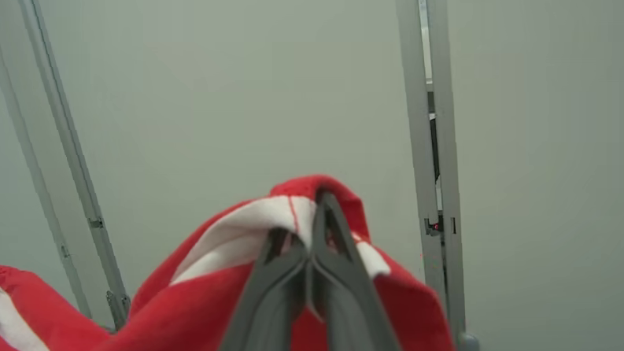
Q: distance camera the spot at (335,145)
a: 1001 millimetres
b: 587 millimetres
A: b
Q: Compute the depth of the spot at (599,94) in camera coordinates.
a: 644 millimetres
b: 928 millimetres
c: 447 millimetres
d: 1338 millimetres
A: c
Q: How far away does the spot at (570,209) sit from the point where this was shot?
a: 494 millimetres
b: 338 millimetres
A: a
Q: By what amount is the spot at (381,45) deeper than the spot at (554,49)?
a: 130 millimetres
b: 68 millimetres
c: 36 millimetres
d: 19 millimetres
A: b
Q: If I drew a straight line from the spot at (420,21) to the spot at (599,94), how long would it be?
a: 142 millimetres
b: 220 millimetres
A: b
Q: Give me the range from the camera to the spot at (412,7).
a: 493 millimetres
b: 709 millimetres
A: a
